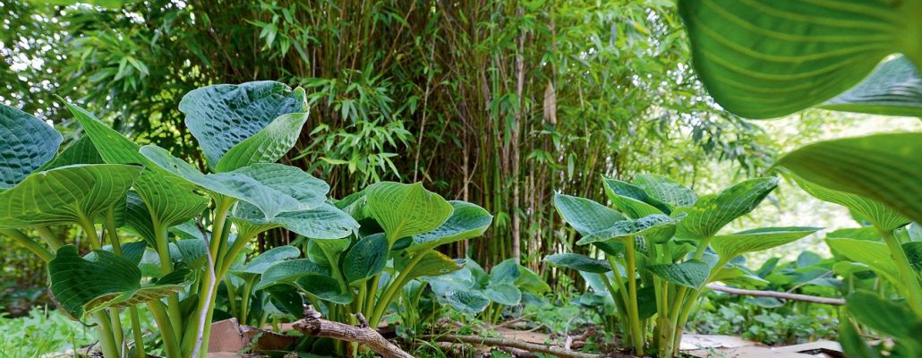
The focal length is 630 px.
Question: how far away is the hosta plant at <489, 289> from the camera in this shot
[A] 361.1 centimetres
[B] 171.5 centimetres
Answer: [B]

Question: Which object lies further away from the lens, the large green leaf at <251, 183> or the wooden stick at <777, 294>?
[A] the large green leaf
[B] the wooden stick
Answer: [B]

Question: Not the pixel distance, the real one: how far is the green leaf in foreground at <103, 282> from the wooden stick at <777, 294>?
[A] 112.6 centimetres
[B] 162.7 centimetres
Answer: [B]

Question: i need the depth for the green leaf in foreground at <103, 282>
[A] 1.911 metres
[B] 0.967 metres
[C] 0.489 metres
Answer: [B]

